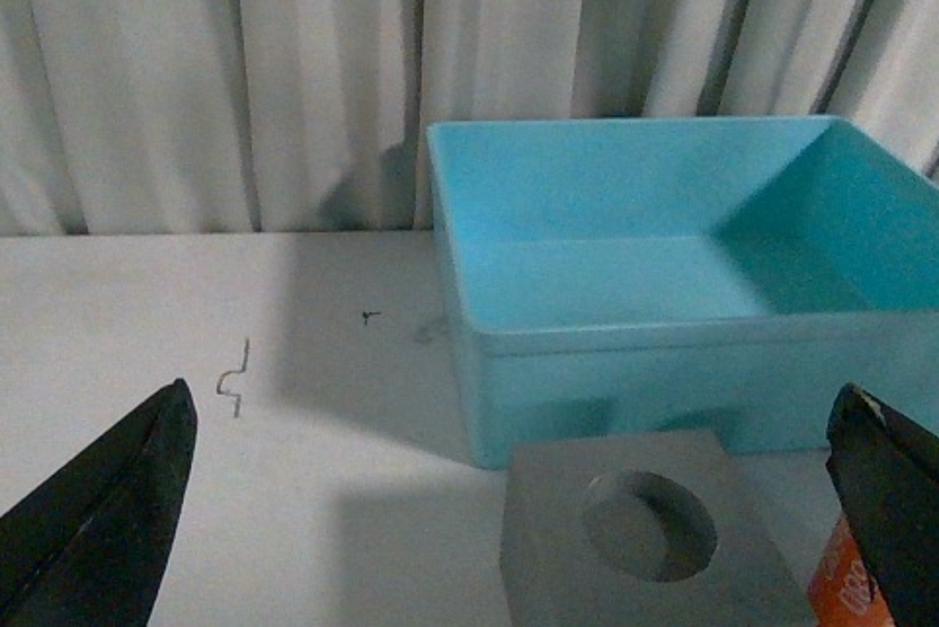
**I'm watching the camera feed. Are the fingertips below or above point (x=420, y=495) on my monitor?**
In the photo, the fingertips are above point (x=420, y=495).

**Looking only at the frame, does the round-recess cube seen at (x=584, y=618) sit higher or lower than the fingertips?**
In the frame, the round-recess cube seen at (x=584, y=618) appears lower than the fingertips.

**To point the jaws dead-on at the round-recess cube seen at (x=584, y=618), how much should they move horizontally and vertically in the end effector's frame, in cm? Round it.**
Go 5cm to the right and 18cm down.

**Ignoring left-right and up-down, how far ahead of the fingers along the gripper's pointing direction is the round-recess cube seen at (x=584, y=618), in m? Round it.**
Approximately 0.08m.

